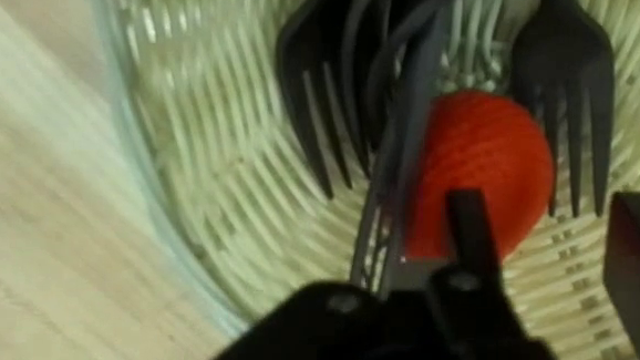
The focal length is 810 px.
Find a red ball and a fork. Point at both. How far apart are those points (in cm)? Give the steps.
Red ball: pixel (486, 154), depth ~ 17.9 cm
Fork: pixel (560, 60), depth ~ 19.5 cm
Gap in the image plane ~ 3.0 cm
Depth gap = 19.5 - 17.9 = 1.6 cm
Total distance = sqrt(gap in the image plane**2 + depth gap**2) = sqrt(3.0**2 + 1.6**2) = 3.4 cm
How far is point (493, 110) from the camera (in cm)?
18.5
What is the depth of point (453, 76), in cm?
21.1
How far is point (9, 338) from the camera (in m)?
0.29
